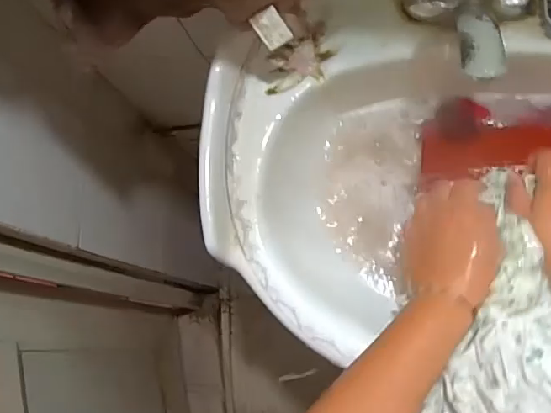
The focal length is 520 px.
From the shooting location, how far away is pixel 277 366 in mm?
1273

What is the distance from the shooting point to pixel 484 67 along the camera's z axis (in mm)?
417

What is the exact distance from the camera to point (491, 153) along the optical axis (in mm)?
523

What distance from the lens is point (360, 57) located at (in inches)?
21.01

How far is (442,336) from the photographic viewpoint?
370 millimetres

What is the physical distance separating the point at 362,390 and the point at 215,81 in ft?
1.082

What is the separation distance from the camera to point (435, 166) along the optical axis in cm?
53.5

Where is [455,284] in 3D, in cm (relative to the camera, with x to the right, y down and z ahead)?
(14.1, 6.2, 38.7)

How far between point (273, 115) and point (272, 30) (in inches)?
3.82

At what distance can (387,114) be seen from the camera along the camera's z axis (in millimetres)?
584

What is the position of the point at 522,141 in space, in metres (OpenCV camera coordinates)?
(0.270, -0.076, 0.524)

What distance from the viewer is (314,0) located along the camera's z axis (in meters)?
0.553

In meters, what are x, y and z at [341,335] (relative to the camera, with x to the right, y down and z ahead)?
(0.058, 0.119, 0.470)

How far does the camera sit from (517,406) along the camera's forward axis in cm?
32.6
